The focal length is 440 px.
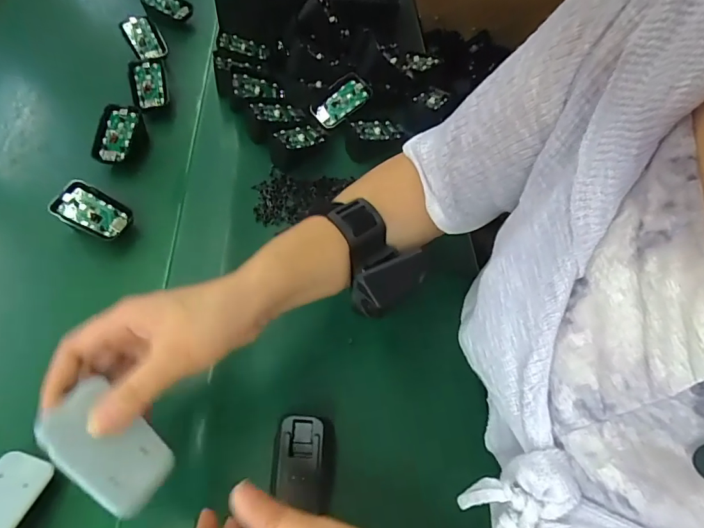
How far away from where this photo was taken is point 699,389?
17.6 centimetres

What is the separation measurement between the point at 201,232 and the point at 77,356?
0.304 meters

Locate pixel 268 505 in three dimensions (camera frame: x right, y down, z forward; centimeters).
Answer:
(-4.7, 13.4, 24.9)

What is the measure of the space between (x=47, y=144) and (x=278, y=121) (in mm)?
1030

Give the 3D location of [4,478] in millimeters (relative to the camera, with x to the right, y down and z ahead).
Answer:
(-241, 148, 300)

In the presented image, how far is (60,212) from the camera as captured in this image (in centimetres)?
41.1

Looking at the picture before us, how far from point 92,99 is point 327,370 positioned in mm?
1285

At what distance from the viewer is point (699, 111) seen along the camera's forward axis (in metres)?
0.176

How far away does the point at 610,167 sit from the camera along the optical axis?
0.193 meters

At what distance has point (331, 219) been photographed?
0.325 meters

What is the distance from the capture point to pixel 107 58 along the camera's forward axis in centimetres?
120.2

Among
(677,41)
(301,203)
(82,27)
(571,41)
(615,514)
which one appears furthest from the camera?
(82,27)

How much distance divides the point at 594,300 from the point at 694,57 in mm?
103

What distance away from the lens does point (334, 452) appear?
1.160ft

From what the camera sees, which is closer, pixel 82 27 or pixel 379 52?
pixel 379 52

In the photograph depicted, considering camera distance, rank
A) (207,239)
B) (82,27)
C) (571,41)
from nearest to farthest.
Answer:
(571,41)
(207,239)
(82,27)

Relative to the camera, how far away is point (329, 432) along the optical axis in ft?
1.185

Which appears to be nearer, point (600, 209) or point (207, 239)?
point (600, 209)

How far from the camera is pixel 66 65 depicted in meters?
1.167

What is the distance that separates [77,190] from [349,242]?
0.956 ft

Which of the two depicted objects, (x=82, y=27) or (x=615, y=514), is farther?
(x=82, y=27)

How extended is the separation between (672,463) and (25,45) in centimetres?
144.9

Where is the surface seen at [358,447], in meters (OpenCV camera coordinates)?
(0.005, 0.145, 0.356)
